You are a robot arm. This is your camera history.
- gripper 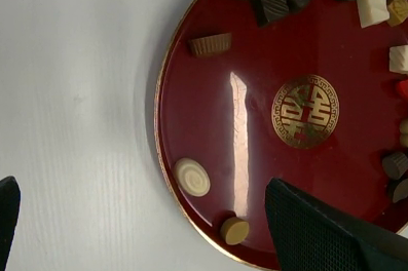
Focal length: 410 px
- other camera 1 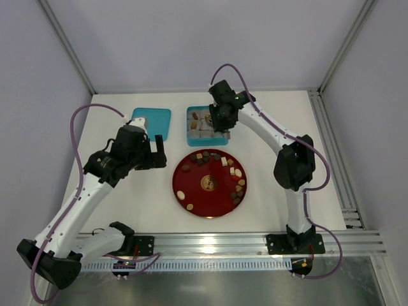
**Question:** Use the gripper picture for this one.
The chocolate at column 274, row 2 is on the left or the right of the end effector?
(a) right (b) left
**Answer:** (a) right

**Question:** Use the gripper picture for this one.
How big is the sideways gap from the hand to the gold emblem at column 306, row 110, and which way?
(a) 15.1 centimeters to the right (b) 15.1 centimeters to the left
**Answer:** (a) 15.1 centimeters to the right

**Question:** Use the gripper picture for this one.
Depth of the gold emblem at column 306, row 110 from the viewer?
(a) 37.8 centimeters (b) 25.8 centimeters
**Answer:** (a) 37.8 centimeters

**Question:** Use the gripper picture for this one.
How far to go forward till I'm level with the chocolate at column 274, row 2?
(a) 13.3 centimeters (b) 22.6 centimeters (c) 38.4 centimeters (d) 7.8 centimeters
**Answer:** (b) 22.6 centimeters

